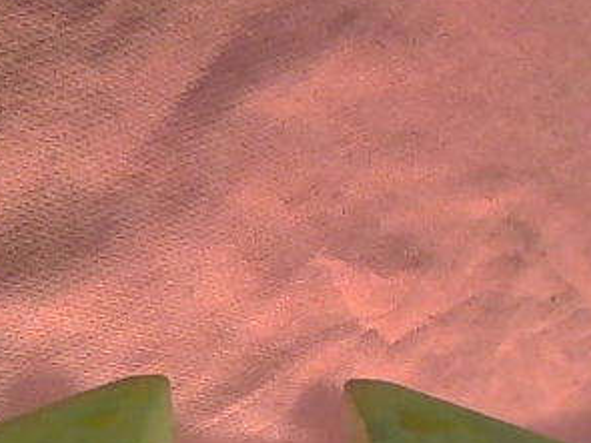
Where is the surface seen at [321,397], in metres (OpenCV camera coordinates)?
(0.006, 0.045, 0.209)

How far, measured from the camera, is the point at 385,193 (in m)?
0.20

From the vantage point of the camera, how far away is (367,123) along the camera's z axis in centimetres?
18.2

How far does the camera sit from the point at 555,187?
0.808 ft

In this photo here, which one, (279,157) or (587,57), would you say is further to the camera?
(587,57)

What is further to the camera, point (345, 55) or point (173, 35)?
point (345, 55)

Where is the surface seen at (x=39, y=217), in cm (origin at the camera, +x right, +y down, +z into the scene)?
(-4.6, -0.1, 13.8)

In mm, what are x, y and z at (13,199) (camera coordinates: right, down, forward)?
(-49, -4, 133)

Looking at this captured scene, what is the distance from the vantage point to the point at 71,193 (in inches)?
5.52

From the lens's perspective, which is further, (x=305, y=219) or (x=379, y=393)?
(x=305, y=219)

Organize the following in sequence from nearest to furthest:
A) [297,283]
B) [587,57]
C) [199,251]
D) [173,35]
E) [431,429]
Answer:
[431,429]
[173,35]
[199,251]
[297,283]
[587,57]

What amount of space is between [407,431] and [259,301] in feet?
0.34

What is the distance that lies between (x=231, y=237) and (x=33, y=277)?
44 millimetres

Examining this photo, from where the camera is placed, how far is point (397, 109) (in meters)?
0.19

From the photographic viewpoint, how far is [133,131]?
143mm

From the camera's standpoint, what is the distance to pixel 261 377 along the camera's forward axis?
19.1cm

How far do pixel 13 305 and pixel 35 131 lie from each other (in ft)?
0.11

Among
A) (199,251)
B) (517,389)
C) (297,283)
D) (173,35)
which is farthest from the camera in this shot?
(517,389)

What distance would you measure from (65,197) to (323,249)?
0.07 metres

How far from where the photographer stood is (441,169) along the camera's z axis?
0.21 metres

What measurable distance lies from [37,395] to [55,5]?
0.07m

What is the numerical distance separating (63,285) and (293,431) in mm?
86

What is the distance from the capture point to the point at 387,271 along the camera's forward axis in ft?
0.68
